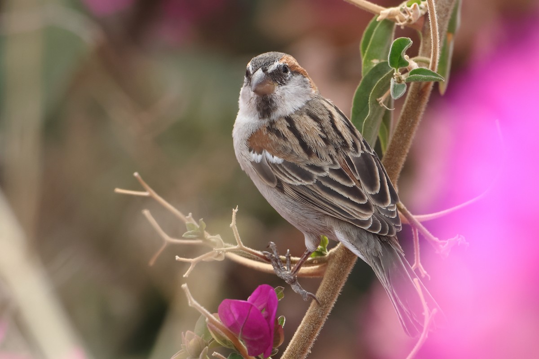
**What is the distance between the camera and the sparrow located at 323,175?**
384 millimeters.

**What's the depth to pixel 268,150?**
402 millimeters.

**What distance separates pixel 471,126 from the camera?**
452 millimeters.

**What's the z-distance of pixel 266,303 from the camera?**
285 millimeters.

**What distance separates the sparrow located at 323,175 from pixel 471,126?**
106 millimeters.

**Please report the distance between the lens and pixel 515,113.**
423 millimeters.

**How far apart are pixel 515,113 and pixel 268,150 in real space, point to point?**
119 millimeters.

